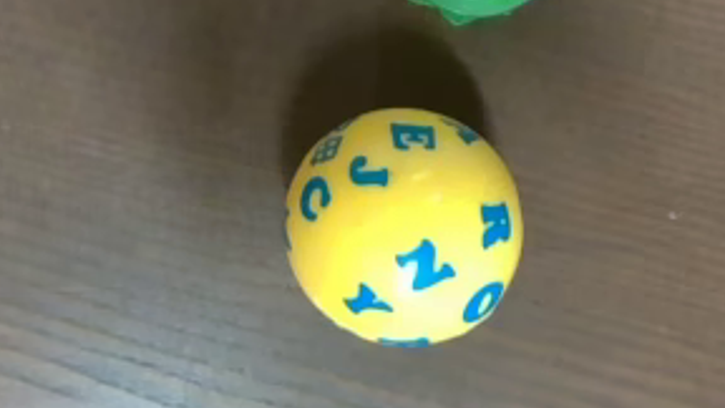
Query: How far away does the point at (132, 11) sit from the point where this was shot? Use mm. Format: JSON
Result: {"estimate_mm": 256}
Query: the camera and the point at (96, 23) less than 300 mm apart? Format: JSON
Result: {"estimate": true}
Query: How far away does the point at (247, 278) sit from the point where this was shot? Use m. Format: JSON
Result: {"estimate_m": 0.258}
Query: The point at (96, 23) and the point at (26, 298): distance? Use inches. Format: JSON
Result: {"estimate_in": 3.5}
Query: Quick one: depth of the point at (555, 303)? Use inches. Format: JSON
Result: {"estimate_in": 10.6}
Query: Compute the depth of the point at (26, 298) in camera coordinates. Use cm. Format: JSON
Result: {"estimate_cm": 25.0}
